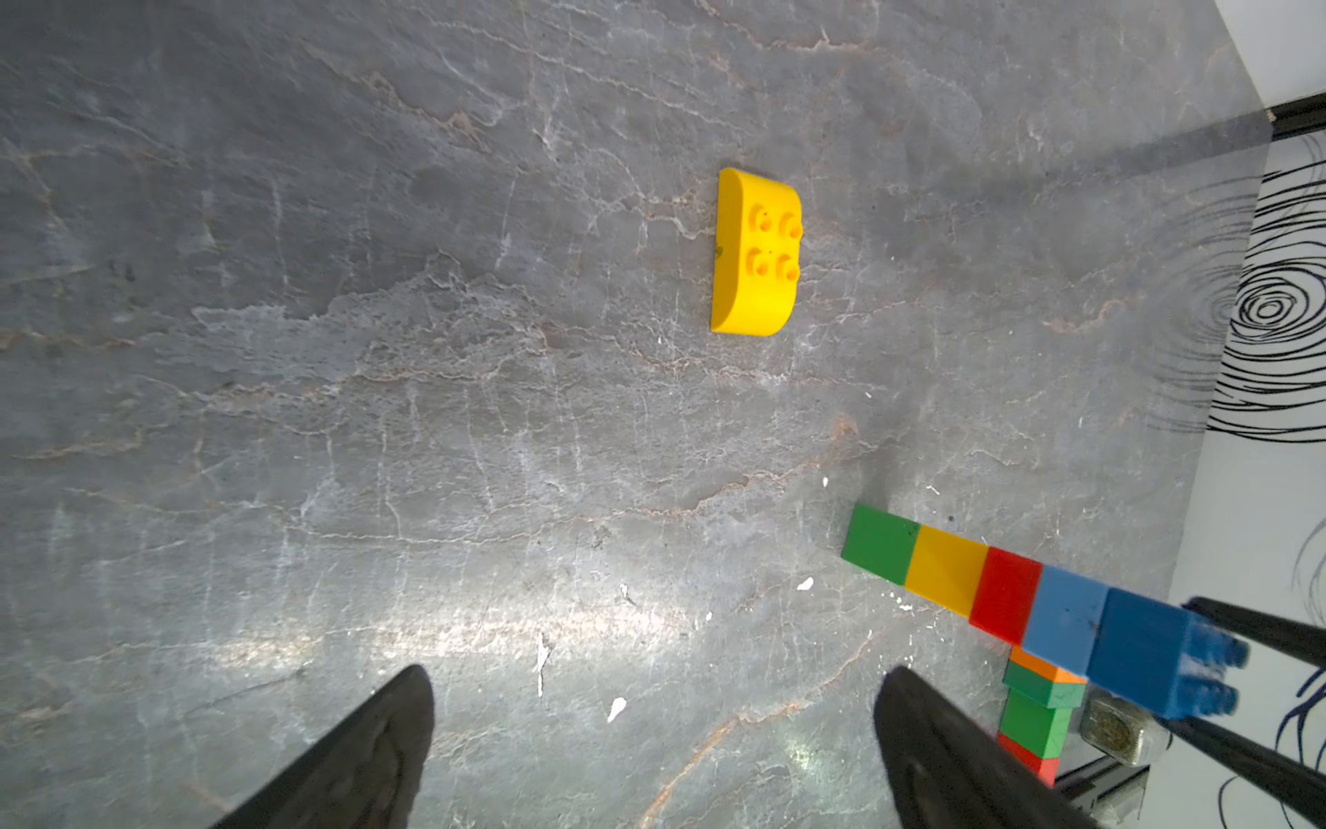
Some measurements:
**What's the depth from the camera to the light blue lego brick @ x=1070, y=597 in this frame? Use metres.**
Approximately 0.170 metres.

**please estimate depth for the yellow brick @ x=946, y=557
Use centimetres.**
Approximately 21.8 centimetres.

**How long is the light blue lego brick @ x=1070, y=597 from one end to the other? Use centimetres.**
Approximately 3.2 centimetres.

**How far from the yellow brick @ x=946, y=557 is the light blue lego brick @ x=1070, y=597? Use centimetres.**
Approximately 5.1 centimetres.

